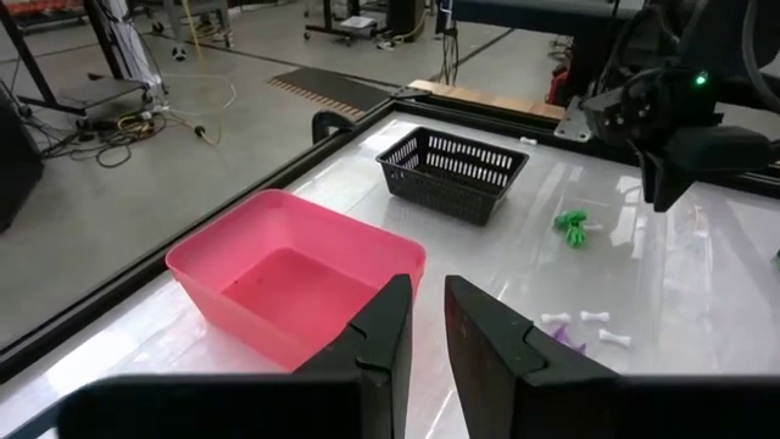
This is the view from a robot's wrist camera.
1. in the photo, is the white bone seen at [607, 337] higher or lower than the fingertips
lower
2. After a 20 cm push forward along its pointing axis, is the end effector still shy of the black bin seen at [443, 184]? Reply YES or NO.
YES
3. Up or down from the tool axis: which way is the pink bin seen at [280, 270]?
down
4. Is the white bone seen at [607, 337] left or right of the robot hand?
right
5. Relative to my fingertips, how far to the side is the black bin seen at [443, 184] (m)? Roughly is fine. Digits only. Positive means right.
0.04
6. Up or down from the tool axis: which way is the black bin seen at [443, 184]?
down
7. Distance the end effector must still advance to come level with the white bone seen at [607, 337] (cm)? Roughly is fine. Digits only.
18
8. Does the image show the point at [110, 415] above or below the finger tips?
below
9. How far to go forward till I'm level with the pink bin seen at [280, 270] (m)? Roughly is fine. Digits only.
0.26
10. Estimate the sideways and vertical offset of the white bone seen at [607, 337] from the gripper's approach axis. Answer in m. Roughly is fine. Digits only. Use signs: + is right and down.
0.17, 0.15
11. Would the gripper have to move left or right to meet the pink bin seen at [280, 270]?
left
